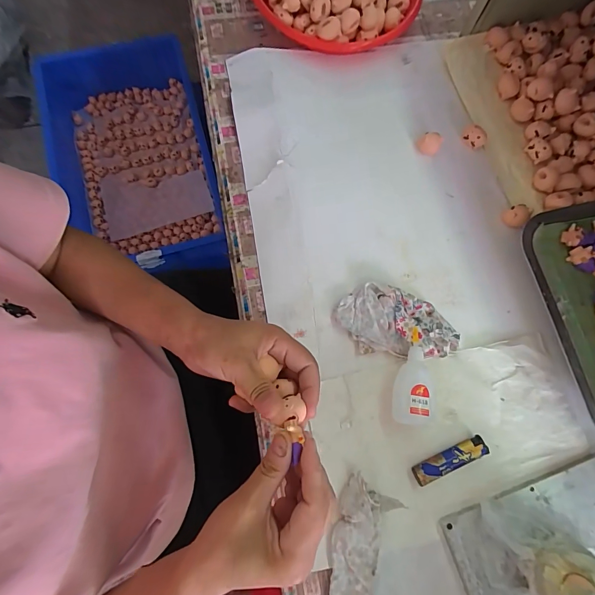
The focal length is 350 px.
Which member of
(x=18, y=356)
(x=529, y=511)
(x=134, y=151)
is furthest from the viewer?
(x=134, y=151)

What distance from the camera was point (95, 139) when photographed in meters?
1.037

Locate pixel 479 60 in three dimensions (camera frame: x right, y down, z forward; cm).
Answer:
(24.5, -31.9, 46.8)

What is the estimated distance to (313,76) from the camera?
460 millimetres

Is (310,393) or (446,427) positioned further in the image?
(446,427)

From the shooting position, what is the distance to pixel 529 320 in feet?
1.331

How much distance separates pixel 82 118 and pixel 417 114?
1064 millimetres

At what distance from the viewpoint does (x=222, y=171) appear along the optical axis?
441 millimetres

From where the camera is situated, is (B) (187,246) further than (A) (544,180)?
Yes

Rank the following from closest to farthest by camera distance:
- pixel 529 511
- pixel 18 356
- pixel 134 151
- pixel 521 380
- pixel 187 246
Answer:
1. pixel 18 356
2. pixel 529 511
3. pixel 521 380
4. pixel 187 246
5. pixel 134 151

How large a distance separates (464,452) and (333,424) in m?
0.137

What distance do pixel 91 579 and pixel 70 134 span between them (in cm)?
116.1

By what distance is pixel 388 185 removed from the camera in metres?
0.439

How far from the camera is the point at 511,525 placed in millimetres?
336

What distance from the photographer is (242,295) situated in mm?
409

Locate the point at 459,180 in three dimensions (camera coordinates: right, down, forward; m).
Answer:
(0.208, -0.150, 0.446)

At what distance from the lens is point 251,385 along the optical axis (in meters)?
0.285

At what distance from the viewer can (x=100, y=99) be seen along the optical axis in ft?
3.536

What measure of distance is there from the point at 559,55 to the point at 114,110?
113.5cm

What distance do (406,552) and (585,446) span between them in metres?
0.226

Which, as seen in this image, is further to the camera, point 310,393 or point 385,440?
point 385,440

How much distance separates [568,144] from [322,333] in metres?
0.388

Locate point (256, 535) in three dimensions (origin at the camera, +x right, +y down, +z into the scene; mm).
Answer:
(-28, 164, 239)
